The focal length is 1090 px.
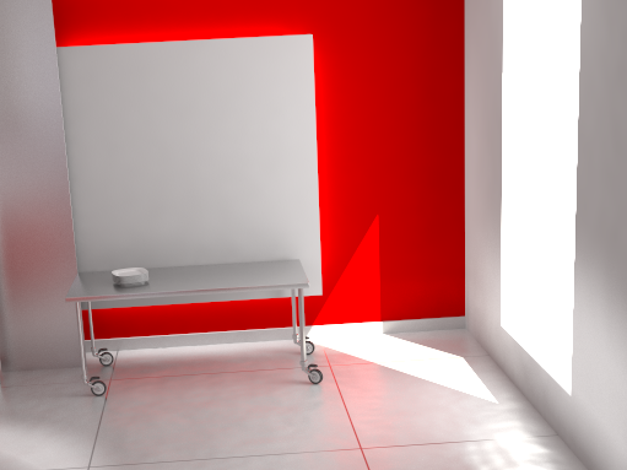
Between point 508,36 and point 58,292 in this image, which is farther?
point 58,292

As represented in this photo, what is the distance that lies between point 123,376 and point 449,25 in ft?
10.9

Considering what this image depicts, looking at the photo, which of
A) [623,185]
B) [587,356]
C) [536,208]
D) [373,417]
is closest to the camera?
[623,185]

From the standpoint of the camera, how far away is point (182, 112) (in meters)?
7.41

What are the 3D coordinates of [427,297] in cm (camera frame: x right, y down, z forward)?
(85, 47, 815)

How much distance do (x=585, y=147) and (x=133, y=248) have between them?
338 cm

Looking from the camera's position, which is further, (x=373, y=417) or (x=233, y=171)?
(x=233, y=171)

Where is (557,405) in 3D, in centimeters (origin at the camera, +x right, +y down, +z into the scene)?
(135, 95, 605)

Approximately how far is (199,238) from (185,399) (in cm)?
125

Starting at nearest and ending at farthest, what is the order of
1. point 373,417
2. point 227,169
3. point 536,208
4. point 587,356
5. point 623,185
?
1. point 623,185
2. point 587,356
3. point 373,417
4. point 536,208
5. point 227,169

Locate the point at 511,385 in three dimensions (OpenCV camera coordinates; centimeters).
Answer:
(125, 96, 690)

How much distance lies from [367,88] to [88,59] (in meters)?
1.95

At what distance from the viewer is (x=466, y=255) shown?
26.4 feet

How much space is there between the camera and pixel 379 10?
7715mm

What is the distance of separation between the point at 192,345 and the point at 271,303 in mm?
669

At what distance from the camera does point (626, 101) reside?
4899 mm

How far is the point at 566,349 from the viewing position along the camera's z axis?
663 centimetres

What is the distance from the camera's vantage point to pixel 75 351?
757cm

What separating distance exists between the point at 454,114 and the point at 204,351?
248 centimetres

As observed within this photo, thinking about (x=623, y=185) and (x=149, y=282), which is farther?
(x=149, y=282)

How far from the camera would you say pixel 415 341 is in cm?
792

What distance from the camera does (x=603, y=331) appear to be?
5299 millimetres

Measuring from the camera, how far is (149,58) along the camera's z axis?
7321 mm
